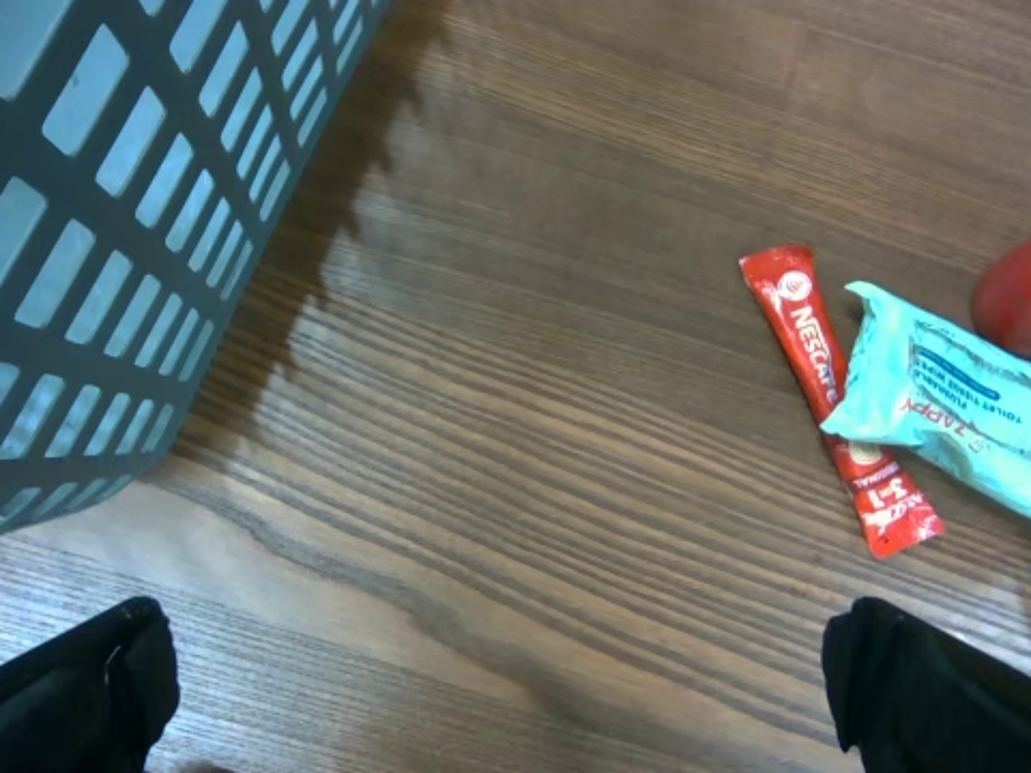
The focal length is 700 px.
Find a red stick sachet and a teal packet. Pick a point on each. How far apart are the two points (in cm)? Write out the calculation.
Red stick sachet: at (898, 514), depth ≈ 31.7 cm
Teal packet: at (946, 398), depth ≈ 30.3 cm
Offset in the image plane ≈ 5.5 cm
Depth offset = 31.7 - 30.3 = 1.4 cm
Total distance = √(offset in the image plane² + depth offset²) = √(5.5² + 1.4²) = 5.7 cm
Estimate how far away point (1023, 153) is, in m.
0.361
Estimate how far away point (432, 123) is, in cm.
34.5
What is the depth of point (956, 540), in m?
0.327
